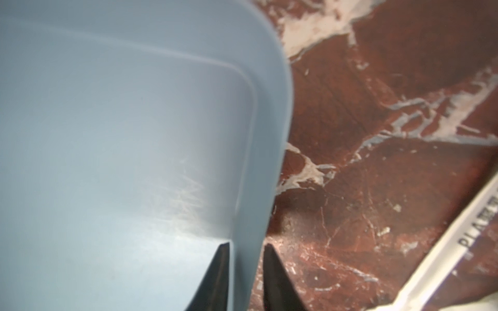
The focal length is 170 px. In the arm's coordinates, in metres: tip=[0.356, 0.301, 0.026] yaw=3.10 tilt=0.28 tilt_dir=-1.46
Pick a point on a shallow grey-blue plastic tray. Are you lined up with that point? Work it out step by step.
Shallow grey-blue plastic tray: pixel (146, 91)
Going straight down, the gripper lands at: (246, 240)
Offset right in the picture ≈ -0.050 m
Offset up in the picture ≈ 0.079 m
Picture right, in the arm's axes = (cos(yaw), sin(yaw)) = (cos(3.10), sin(3.10)) = (-0.999, 0.042)
Picture up, in the arm's axes = (-sin(yaw), cos(yaw)) = (-0.042, -0.999)
Move = offset right · picture right + offset up · picture up = -0.050 · (-0.999, 0.042) + 0.079 · (-0.042, -0.999) = (0.047, -0.081) m
Goal = tip + move = (0.356, 0.301) + (0.047, -0.081) = (0.403, 0.220) m
Length of the move = √(0.047² + (-0.081)²) = 0.094 m
Lined up (within 0.02 m)? 0.094 ≥ 0.02, so no
